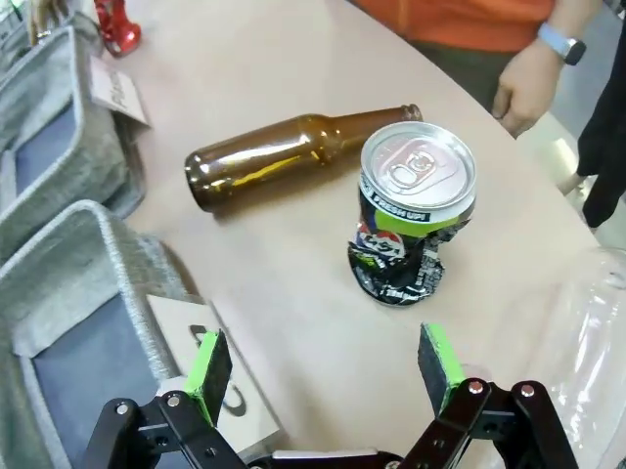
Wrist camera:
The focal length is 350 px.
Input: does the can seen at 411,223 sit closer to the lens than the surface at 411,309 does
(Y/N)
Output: Y
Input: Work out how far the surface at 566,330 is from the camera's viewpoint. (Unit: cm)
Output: 22.3 centimeters
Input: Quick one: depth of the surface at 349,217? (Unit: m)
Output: 0.284 meters
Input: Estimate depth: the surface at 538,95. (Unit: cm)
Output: 34.0 centimeters
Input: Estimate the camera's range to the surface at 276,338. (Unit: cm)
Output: 25.7 centimeters
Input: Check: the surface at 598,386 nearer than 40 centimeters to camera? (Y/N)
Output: Y
